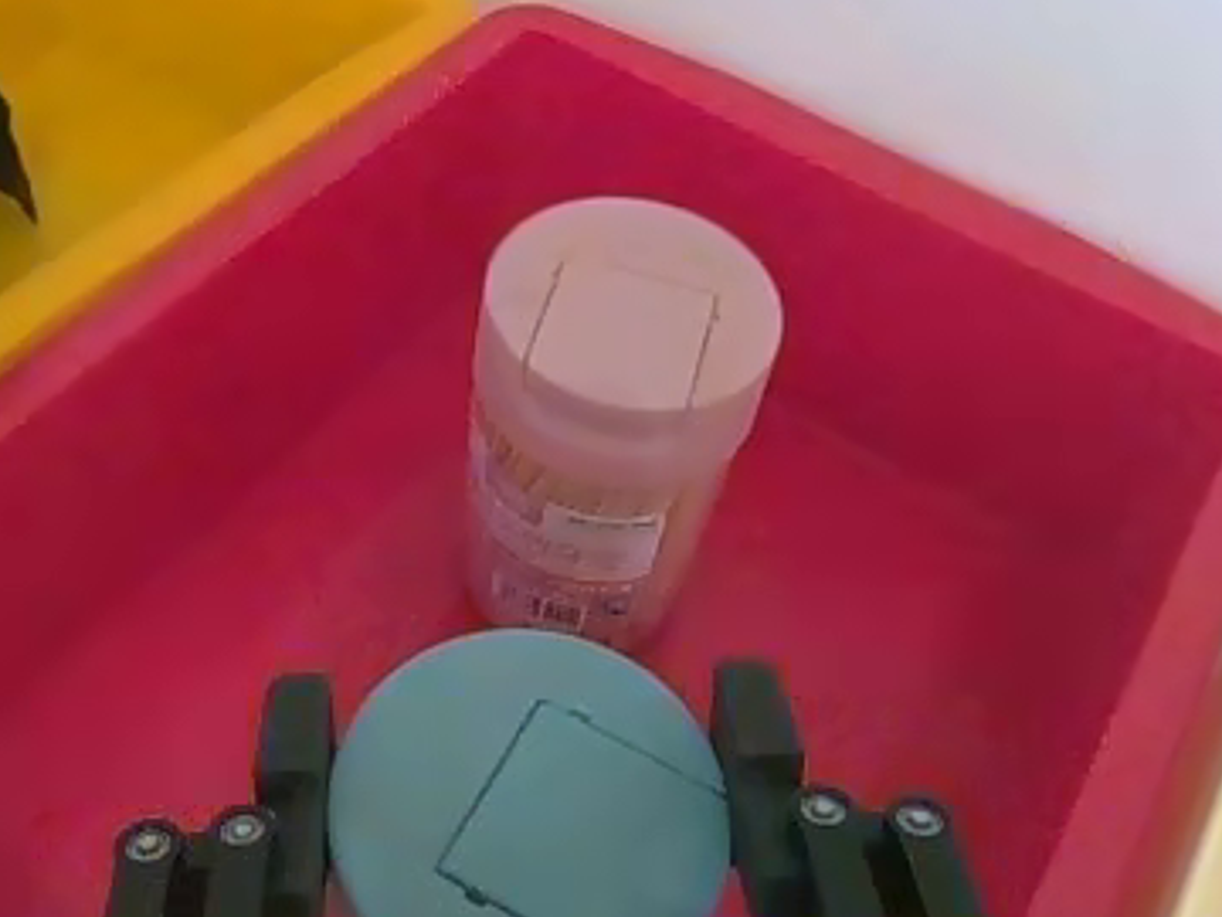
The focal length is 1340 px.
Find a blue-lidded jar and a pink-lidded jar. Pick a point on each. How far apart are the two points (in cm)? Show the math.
Blue-lidded jar: at (531, 813), depth ~ 15.1 cm
Pink-lidded jar: at (619, 409), depth ~ 20.6 cm
Difference in the image plane ~ 4.9 cm
Depth difference = 20.6 - 15.1 = 5.5 cm
Total distance = sqrt(difference in the image plane**2 + depth difference**2) = sqrt(4.9**2 + 5.5**2) = 7.4 cm
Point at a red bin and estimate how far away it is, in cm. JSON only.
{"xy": [1009, 633], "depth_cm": 27.2}
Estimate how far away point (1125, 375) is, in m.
0.248
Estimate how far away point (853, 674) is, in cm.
26.5
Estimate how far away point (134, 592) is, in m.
0.264
